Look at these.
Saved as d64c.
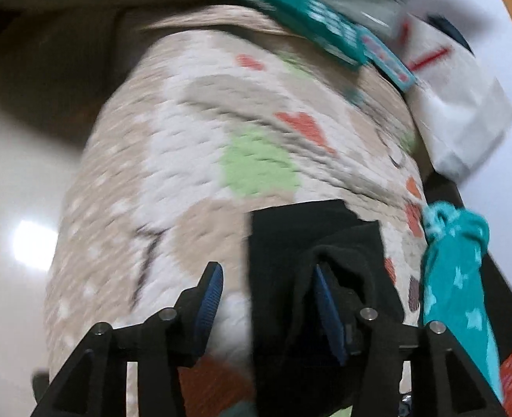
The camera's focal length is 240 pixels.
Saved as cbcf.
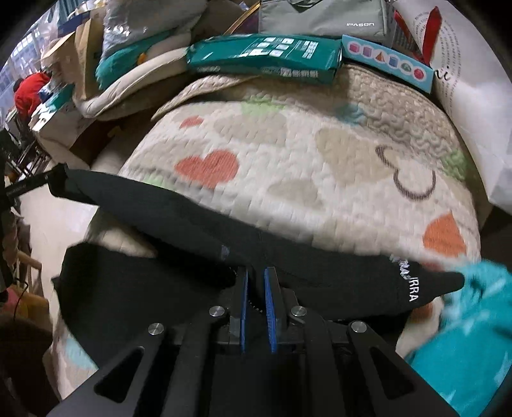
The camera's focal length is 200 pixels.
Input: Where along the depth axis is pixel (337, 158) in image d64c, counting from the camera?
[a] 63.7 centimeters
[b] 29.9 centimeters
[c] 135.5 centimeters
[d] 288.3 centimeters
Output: [b]
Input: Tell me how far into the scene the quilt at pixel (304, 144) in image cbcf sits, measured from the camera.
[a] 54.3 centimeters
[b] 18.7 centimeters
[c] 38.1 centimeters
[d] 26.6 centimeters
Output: [d]
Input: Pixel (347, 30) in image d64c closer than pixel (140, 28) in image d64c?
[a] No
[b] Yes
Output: [a]
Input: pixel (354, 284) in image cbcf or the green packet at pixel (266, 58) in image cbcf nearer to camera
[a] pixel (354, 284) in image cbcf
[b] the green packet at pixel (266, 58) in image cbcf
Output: [a]
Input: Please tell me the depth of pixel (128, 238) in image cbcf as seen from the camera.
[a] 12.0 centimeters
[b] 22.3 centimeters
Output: [b]
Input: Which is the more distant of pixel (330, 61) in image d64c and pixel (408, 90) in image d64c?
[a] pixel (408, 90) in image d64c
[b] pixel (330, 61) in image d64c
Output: [a]
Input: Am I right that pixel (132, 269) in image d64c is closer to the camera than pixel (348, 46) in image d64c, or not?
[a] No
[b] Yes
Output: [b]
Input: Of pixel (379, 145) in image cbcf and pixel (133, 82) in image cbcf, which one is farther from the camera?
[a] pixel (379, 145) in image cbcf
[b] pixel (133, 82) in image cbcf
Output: [b]
